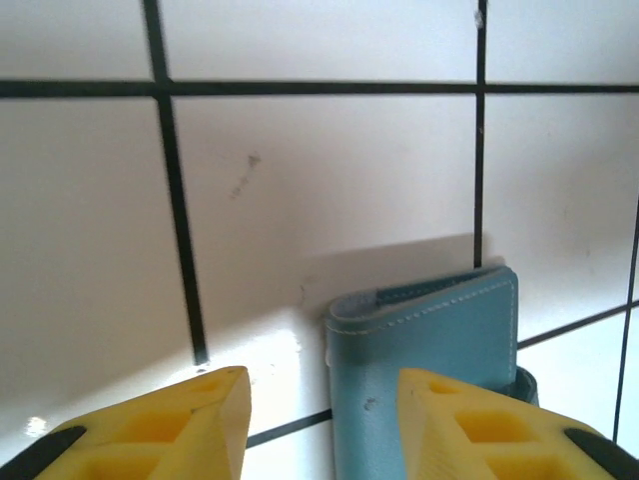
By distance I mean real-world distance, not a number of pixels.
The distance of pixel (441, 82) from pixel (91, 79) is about 0.098 m.
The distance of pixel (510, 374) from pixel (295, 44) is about 0.126 m.
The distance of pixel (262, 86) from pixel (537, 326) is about 0.145 m.
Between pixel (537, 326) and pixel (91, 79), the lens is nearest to pixel (91, 79).
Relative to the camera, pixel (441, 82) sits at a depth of 0.124 m.
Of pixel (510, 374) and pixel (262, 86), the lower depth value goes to pixel (262, 86).
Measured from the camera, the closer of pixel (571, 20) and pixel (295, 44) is pixel (295, 44).
